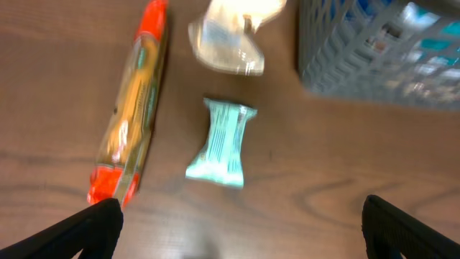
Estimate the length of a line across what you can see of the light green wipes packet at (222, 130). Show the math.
Real size ≈ 12.1 cm
Edges: (214, 181), (228, 102)
Size in the image = √((228 − 214)² + (181 − 102)²) = 80 px
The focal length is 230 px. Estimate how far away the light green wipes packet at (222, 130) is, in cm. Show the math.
Distance = focal length × real size ÷ size in the image = 230 × 12.1 ÷ 80 = 34.8 cm
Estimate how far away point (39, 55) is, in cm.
37.4
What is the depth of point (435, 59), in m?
0.22
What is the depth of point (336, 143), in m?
0.39
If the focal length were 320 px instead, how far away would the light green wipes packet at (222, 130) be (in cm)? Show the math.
Distance = focal length × real size ÷ size in the image = 320 × 12.1 ÷ 80 = 48.4 cm
